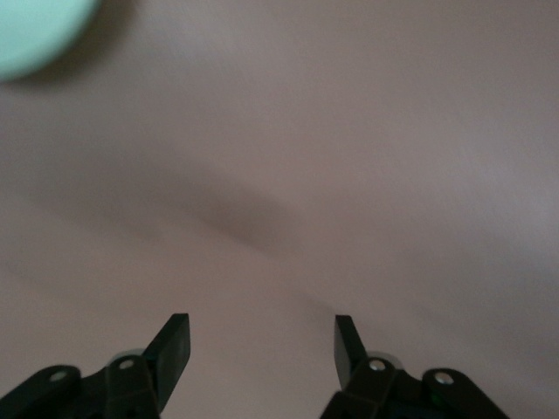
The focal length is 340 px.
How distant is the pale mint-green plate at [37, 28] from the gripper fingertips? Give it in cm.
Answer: 24.1
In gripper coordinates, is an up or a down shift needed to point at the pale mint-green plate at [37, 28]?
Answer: up
